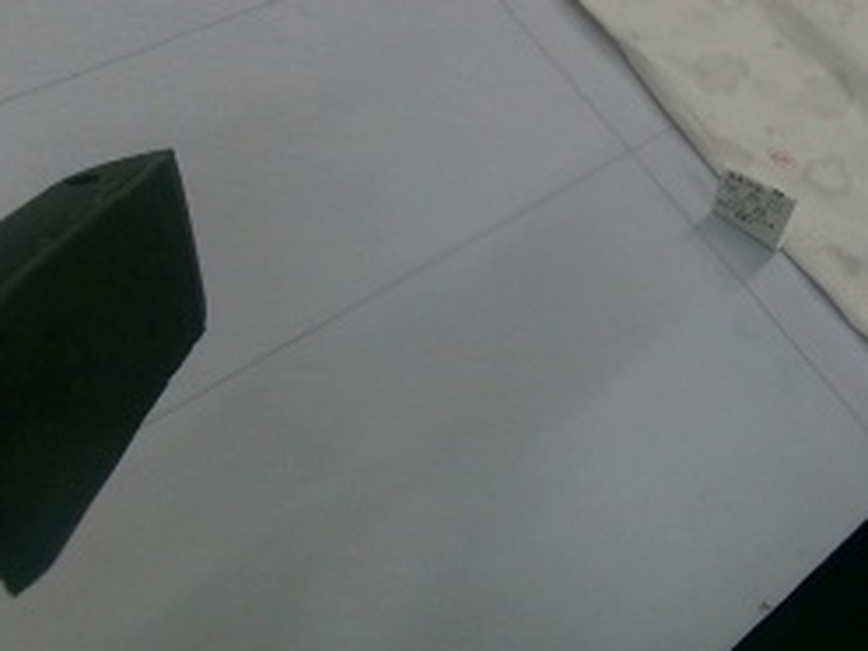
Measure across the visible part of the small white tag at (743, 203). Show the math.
Actual span ≈ 1.9 cm
Edge pixels: (717, 190), (786, 225)
Span in the image = sqrt((786 - 717)^2 + (225 - 190)^2) = 77 px
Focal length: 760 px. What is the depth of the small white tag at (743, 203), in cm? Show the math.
Depth = focal length * actual span / span in the image = 760 * 1.9 / 77 = 18.8 cm
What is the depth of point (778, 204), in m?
0.189
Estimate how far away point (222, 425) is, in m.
0.162
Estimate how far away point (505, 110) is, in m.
0.212
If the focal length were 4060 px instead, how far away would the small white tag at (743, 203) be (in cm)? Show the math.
Depth = focal length * actual span / span in the image = 4060 * 1.9 / 77 = 100.2 cm
